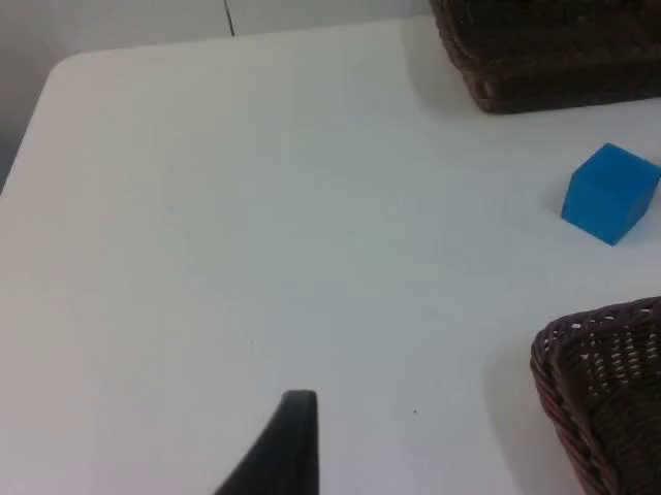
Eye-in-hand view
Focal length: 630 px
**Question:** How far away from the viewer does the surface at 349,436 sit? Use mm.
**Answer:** ~421 millimetres

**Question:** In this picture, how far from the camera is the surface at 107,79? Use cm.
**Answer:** ~71.8 centimetres

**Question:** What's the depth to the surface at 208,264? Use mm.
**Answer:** ~528 millimetres

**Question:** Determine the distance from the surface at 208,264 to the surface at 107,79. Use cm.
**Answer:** ~31.8 centimetres

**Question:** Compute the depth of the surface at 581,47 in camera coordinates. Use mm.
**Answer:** ~658 millimetres

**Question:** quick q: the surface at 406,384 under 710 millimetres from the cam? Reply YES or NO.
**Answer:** YES

